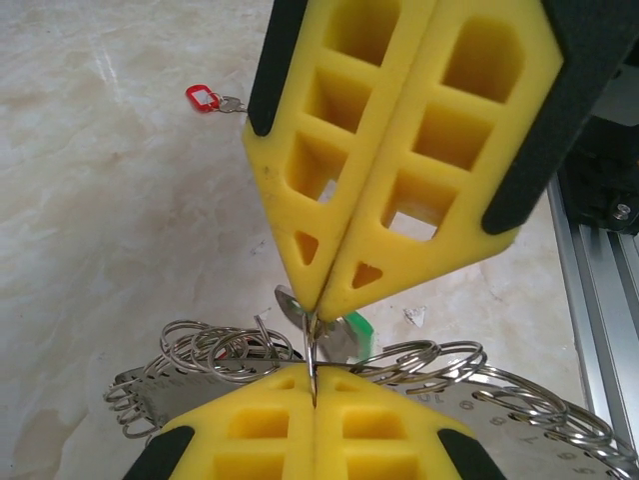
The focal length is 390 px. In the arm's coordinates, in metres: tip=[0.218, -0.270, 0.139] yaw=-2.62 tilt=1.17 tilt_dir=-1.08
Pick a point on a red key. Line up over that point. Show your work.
Red key: at (202, 98)
Spot straight below the gripper: (316, 386)
Offset right in the image ≈ -0.102 m
Offset up in the image ≈ 0.320 m
Image right, in the arm's axes = (cos(yaw), sin(yaw)) = (cos(-2.62), sin(-2.62)) = (-0.867, -0.498)
Image up, in the arm's axes = (-sin(yaw), cos(yaw)) = (0.498, -0.867)
Move = offset right · image right + offset up · image up = -0.102 · (-0.867, -0.498) + 0.320 · (0.498, -0.867) = (0.248, -0.227) m
New position = tip + move = (0.218, -0.270) + (0.248, -0.227) = (0.466, -0.497) m
Length of the move = √(0.248² + (-0.227)²) = 0.336 m
Already lined up (within 0.02 m)? 0.336 ≥ 0.02, so no
